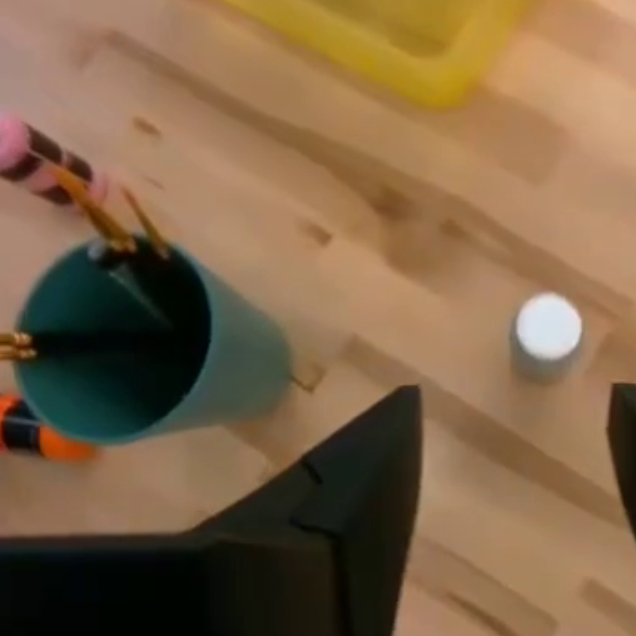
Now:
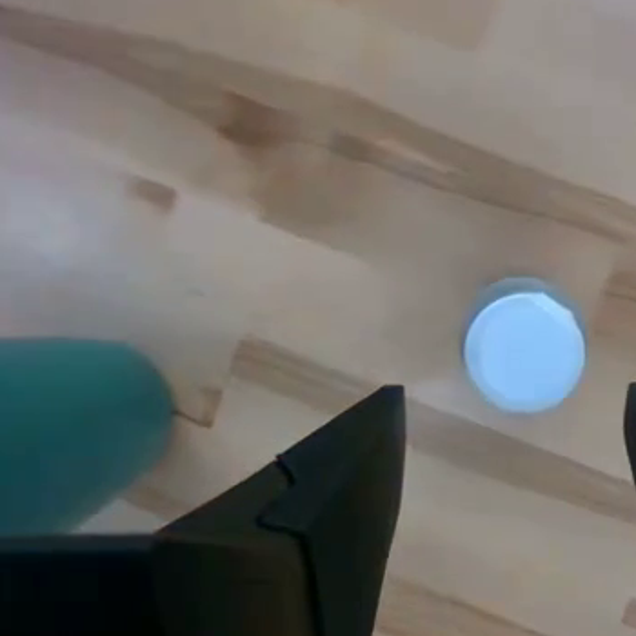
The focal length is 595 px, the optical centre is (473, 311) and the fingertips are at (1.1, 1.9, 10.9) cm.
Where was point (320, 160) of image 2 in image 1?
[431, 234]
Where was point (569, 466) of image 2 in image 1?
[561, 468]
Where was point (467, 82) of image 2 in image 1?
[532, 204]
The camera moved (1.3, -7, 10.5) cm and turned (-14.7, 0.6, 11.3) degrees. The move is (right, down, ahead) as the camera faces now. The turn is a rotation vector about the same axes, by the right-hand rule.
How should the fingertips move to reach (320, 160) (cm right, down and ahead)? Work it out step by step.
Same point in image 1: (431, 234)
Lens distortion: small
Corrected for the turn = (431, 234) rotated by (14.7, -0.6, -11.3) degrees = (391, 82)
Disparity in y = 82 − 160 = -78 px
Pixels from centre = 82 − 311 = -229 px
Depth = (focal length × move down − pixels from centre × move ahead) / disparity = (595 × (-7) − (-229) × 10.5) / (-78) = (-4165 − (-2404.5)) / (-78) = -1760.5 / (-78) = 22.6 cm
Right of the camera = (x − centre x) × depth / focal length = (320 − 473) × 22.6 / 595 = -5.8 cm
Down from the camera = (y − centre y) × depth / focal length = (160 − 311) × 22.6 / 595 = -5.7 cm
From the fingertips = (right, down, depth) − fingertips = (-5.8, -5.7, 22.6) − (1.1, 1.9, 10.9) = (-6.9, -7.6, 11.7) cm
Between the fingers? no
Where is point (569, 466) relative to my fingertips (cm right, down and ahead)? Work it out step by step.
Same point in image 1: (561, 468)
Lens distortion: small
Corrected for the turn = (561, 468) rotated by (14.7, -0.6, -11.3) degrees = (566, 294)
Disparity in y = 294 − 466 = -172 px
Pixels from centre = 294 − 311 = -17 px
Depth = (focal length × move down − pixels from centre × move ahead) / disparity = (595 × (-7) − (-17) × 10.5) / (-172) = (-4165 − (-178.5)) / (-172) = -3986.5 / (-172) = 23.2 cm
Right of the camera = (x − centre x) × depth / focal length = (569 − 473) × 23.2 / 595 = 3.7 cm
Down from the camera = (y − centre y) × depth / focal length = (466 − 311) × 23.2 / 595 = 6.0 cm
From the fingertips = (right, down, depth) − fingertips = (3.7, 6.0, 23.2) − (1.1, 1.9, 10.9) = (2.6, 4.1, 12.3) cm
Between the fingers? no
